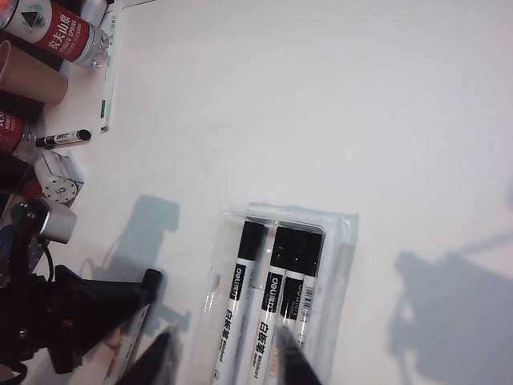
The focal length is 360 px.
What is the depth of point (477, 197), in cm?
22.5
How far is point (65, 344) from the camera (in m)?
0.276
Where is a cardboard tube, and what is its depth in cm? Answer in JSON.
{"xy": [26, 76], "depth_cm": 55.4}
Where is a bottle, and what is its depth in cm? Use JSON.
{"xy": [43, 23], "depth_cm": 47.3}
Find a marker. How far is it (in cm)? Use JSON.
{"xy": [253, 232], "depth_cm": 29.9}
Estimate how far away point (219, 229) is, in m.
0.341
